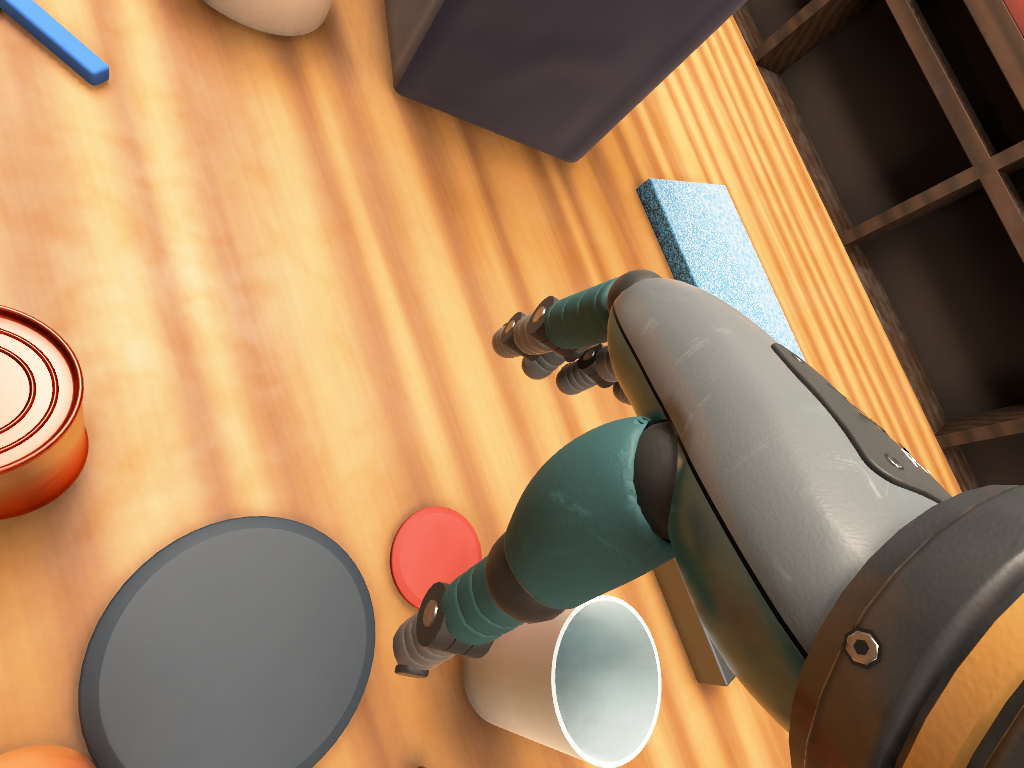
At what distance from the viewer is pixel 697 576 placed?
0.08m

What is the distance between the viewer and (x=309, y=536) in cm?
25.6

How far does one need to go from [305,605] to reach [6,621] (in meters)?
0.10

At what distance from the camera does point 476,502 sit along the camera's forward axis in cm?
32.5

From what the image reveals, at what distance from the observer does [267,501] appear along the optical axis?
0.26 meters

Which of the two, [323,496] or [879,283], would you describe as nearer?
[323,496]

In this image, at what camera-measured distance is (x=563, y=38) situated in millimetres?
375

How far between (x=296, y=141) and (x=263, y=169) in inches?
1.34

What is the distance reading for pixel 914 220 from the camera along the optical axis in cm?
131.1

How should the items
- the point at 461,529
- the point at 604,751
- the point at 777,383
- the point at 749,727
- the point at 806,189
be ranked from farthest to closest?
the point at 806,189 > the point at 749,727 > the point at 461,529 > the point at 604,751 > the point at 777,383

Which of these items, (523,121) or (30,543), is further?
(523,121)

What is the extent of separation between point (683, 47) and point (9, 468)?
0.45 metres

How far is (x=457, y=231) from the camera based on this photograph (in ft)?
1.28

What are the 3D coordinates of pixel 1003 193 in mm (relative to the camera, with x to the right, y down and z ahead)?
(984, -381, 1072)

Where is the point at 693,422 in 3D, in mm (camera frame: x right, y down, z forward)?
(31, 7, 92)

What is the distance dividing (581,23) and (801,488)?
39.1cm

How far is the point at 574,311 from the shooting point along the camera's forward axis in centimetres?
15.9

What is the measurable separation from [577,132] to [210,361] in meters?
0.35

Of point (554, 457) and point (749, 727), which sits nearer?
point (554, 457)

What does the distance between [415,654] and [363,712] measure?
13.6 centimetres

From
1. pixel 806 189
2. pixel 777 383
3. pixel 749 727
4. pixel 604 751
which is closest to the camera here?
pixel 777 383

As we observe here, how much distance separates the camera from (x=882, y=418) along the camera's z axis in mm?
748

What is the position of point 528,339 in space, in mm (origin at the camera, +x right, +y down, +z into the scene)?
(6, -16, 191)
